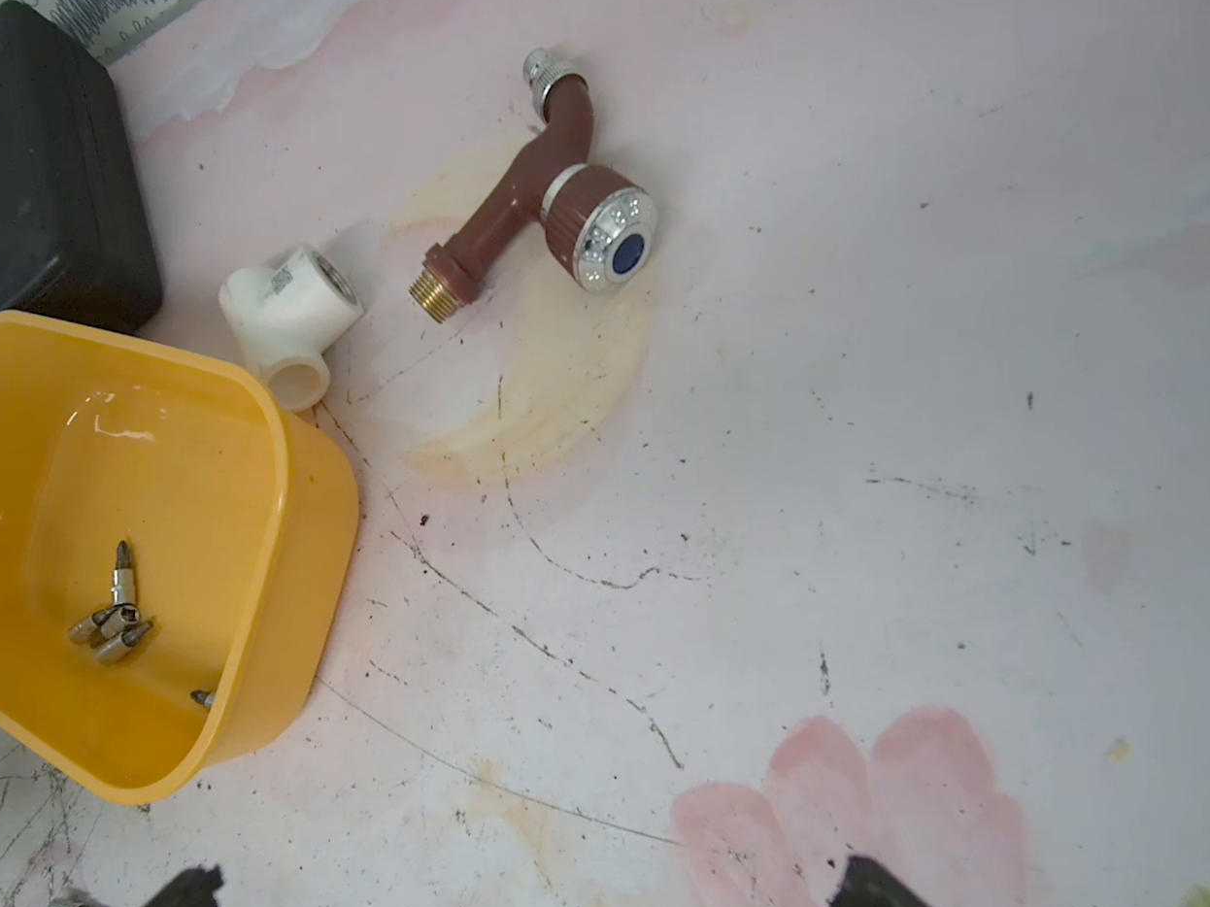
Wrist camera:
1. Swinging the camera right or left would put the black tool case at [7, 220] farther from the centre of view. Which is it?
Right.
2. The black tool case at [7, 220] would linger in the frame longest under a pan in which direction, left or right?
Left.
